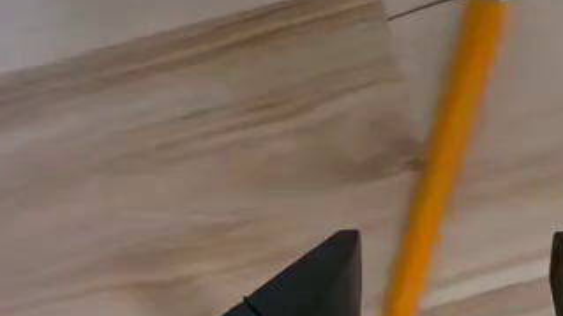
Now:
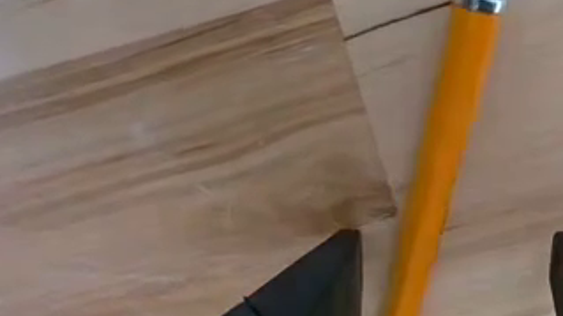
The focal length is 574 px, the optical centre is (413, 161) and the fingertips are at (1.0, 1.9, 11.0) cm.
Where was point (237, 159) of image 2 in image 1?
[297, 116]
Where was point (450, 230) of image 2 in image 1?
[463, 185]
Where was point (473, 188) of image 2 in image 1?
[485, 146]
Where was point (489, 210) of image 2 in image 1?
[497, 166]
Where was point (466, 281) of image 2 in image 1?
[475, 228]
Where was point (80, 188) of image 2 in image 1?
[168, 137]
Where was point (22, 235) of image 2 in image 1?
[116, 177]
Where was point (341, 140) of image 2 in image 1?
[383, 101]
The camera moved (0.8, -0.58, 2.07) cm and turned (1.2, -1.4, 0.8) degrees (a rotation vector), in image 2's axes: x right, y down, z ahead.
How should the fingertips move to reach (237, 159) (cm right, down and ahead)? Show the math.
Match in image 1: (297, 116)
Lens distortion: small
Corrected for the turn = (297, 116) rotated by (-1.2, 1.4, -0.8) degrees = (311, 130)
Disparity in x = 311 − 237 = 74 px
Pixels from centre = 311 − 413 = -102 px
Depth = (focal length × move right − pixels from centre × move ahead) / disparity = (574 × 0.8 − (-102) × 2.07) / 74 = (459.2 − (-211.14)) / 74 = 670.34 / 74 = 9.1 cm
Right of the camera = (x − centre x) × depth / focal length = (237 − 413) × 9.1 / 574 = -2.8 cm
Down from the camera = (y − centre y) × depth / focal length = (159 − 161) × 9.1 / 574 = 0.0 cm
From the fingertips = (right, down, depth) − fingertips = (-2.8, 0.0, 9.1) − (1.0, 1.9, 11.0) = (-3.8, -1.9, -1.9) cm
Would closing now pinch that exact spot? no
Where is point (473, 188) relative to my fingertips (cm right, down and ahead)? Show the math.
Match in image 1: (485, 146)
Lens distortion: small
Corrected for the turn = (485, 146) rotated by (-1.2, 1.4, -0.8) degrees = (499, 157)
Disparity in y = 157 − 188 = -31 px
Pixels from centre = 157 − 161 = -4 px
Depth = (focal length × move down − pixels from centre × move ahead) / disparity = (574 × (-0.58) − (-4) × 2.07) / (-31) = (-332.92 − (-8.28)) / (-31) = -324.64 / (-31) = 10.5 cm
Right of the camera = (x − centre x) × depth / focal length = (473 − 413) × 10.5 / 574 = 1.1 cm
Down from the camera = (y − centre y) × depth / focal length = (188 − 161) × 10.5 / 574 = 0.5 cm
From the fingertips = (right, down, depth) − fingertips = (1.1, 0.5, 10.5) − (1.0, 1.9, 11.0) = (0.1, -1.4, -0.5) cm
Would closing now pinch that exact spot? maybe
